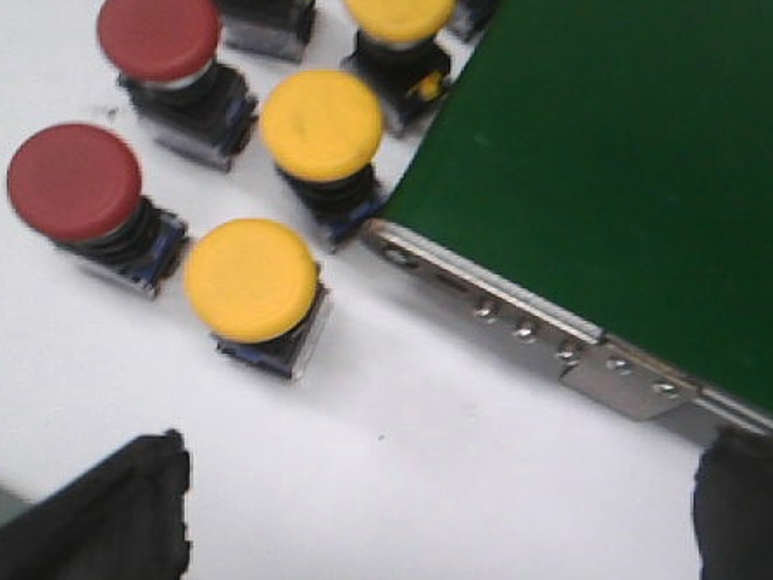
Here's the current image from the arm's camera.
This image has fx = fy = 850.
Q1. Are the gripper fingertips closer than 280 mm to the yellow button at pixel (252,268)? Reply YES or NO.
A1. YES

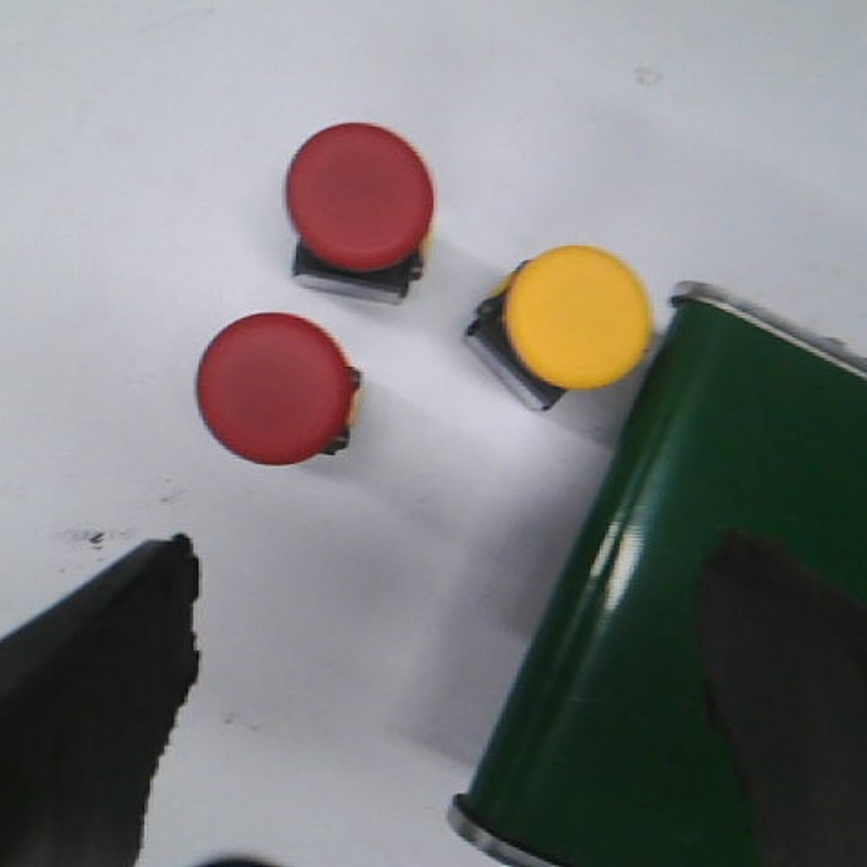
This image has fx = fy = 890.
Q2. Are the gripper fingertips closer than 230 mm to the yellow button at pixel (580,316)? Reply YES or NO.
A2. YES

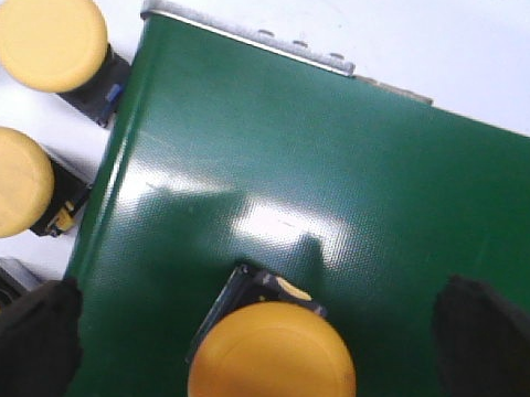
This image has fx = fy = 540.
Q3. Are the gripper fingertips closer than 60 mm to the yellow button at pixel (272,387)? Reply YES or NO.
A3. YES

